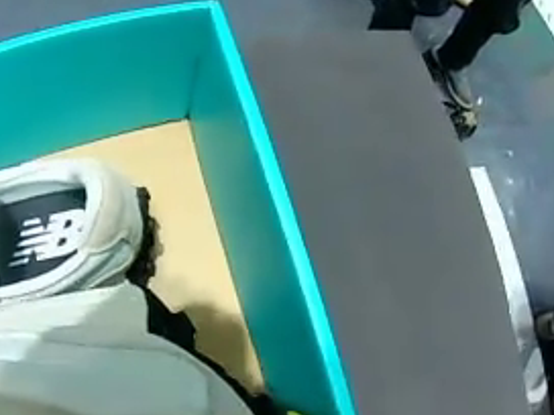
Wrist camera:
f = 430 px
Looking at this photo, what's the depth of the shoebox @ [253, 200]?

0.237 m.

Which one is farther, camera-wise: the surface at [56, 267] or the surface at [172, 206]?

The surface at [172, 206].

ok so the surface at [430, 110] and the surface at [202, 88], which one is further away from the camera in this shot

The surface at [430, 110].

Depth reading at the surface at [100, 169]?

0.200 m.

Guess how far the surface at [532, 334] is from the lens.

1.416 m.

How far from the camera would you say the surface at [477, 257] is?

0.416 m.

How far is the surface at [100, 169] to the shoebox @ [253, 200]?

0.084 m.

